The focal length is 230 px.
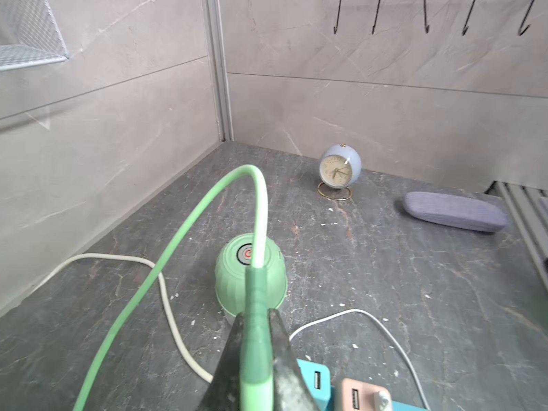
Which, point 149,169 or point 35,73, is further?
point 149,169

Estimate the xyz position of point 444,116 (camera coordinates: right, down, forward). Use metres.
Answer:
(0.375, -0.186, 0.530)

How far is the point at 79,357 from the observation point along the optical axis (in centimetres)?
28.2

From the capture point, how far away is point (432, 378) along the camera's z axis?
0.282m

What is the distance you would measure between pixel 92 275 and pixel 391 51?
705mm

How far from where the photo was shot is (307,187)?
544 millimetres

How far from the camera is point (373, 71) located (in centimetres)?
53.2

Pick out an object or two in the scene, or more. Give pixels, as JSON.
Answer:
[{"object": "green cable", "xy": [178, 243]}]

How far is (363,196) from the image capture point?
0.519m

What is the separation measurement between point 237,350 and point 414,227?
1.538ft

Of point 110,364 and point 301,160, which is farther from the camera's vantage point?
point 301,160

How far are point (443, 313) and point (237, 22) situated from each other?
710 millimetres

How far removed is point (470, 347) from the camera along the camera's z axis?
0.306m

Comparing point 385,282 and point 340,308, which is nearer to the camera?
point 340,308

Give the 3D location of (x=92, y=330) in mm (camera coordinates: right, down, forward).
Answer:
(-250, 161, 305)

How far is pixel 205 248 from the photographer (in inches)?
16.20

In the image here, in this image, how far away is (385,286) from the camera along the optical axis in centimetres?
36.3

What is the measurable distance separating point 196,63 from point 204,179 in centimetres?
29.6
